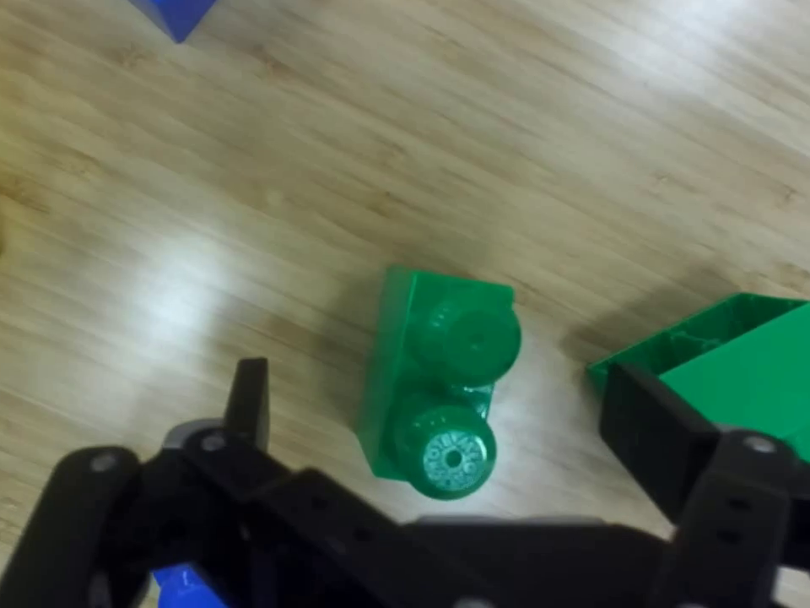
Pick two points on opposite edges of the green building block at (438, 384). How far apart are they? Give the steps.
Actual span ≈ 6.0 cm
Edge pixels: (418, 489), (459, 278)
Span in pixels = √((459 - 418)² + (489 - 278)²) = 215 px
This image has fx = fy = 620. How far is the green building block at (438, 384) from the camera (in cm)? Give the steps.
Depth = focal length × actual span / span in pixels = 620 × 6.0 / 215 = 17.3 cm
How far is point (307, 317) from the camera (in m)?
0.214
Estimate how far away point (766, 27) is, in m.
0.214
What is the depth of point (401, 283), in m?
0.190
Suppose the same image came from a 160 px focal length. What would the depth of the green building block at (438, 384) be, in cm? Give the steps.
Depth = focal length × actual span / span in pixels = 160 × 6.0 / 215 = 4.5 cm
